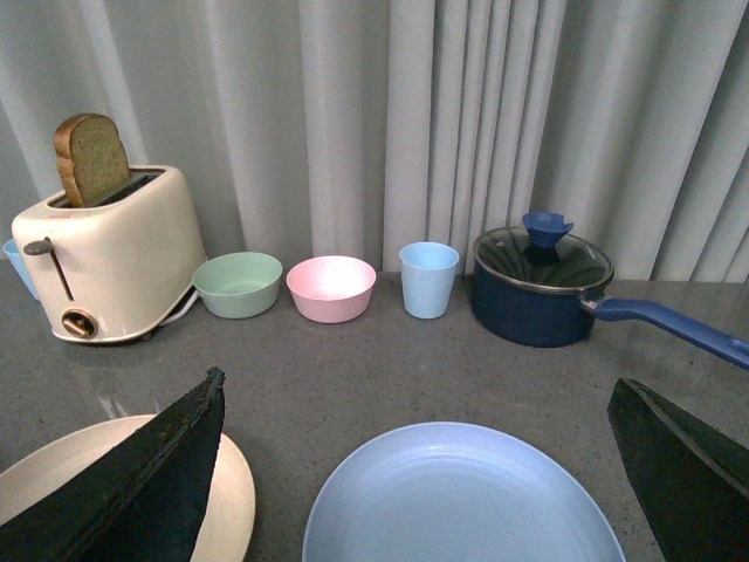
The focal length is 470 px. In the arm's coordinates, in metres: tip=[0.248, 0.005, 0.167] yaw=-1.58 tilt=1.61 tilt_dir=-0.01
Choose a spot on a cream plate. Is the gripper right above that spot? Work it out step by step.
Cream plate: pixel (238, 497)
Where the gripper would land: below the image
Error right in the image ≈ -0.120 m
Error up in the image ≈ 0.159 m
Image right, in the arm's axes = (cos(yaw), sin(yaw)) = (cos(-1.58), sin(-1.58)) = (-0.009, -1.000)
Image up, in the arm's axes = (-sin(yaw), cos(yaw)) = (1.000, -0.009)
Move = error right × image right + error up × image up = -0.120 × (-0.009, -1.000) + 0.159 × (1.000, -0.009) = (0.160, 0.119) m
Target = tip + move = (0.248, 0.005) + (0.160, 0.119) = (0.408, 0.124) m
Distance to move = √(0.160² + 0.119²) = 0.199 m
Lined up (within 0.02 m)? 0.199 ≥ 0.02, so no
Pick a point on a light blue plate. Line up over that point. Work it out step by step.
Light blue plate: pixel (462, 497)
Where the gripper would land: below the image
Error right in the image ≈ 0.054 m
Error up in the image ≈ 0.178 m
Image right, in the arm's axes = (cos(yaw), sin(yaw)) = (cos(-1.58), sin(-1.58)) = (-0.009, -1.000)
Image up, in the arm's axes = (-sin(yaw), cos(yaw)) = (1.000, -0.009)
Move = error right × image right + error up × image up = 0.054 × (-0.009, -1.000) + 0.178 × (1.000, -0.009) = (0.178, -0.056) m
Target = tip + move = (0.248, 0.005) + (0.178, -0.056) = (0.426, -0.051) m
Distance to move = √(0.178² + (-0.056)²) = 0.187 m
Already lined up (within 0.02 m)? 0.187 ≥ 0.02, so no
